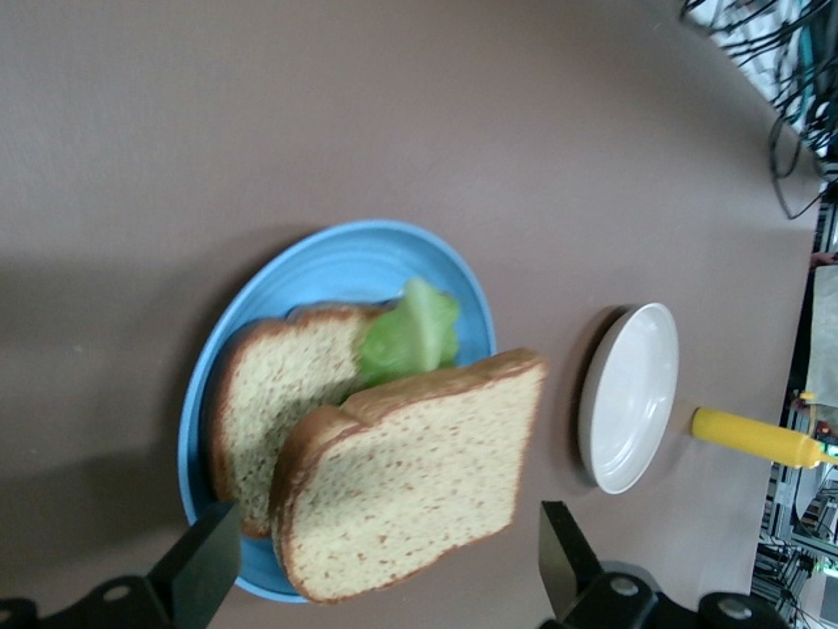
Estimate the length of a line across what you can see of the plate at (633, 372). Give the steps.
Real size ≈ 19.6 cm
Edge pixels: (604, 490), (650, 303)
Size in the image = √((650 − 604)² + (490 − 303)²) = 193 px
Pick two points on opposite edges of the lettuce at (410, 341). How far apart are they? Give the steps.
Real size ≈ 4.0 cm
Edge pixels: (379, 316), (441, 366)
Size in the image = √((441 − 379)² + (366 − 316)²) = 80 px
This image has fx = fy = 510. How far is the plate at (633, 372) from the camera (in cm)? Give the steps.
Distance from the camera = focal length × real size / size in the image = 510 × 19.6 / 193 = 51.8 cm
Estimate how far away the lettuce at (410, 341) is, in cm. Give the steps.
Distance from the camera = focal length × real size / size in the image = 510 × 4.0 / 80 = 25.5 cm
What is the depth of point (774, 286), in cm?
100.5
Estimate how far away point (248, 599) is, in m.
0.26
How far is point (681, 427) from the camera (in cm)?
71.7
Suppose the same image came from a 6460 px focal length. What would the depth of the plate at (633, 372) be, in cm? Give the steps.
Distance from the camera = focal length × real size / size in the image = 6460 × 19.6 / 193 = 656.0 cm
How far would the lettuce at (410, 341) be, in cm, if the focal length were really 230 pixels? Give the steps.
Distance from the camera = focal length × real size / size in the image = 230 × 4.0 / 80 = 11.5 cm
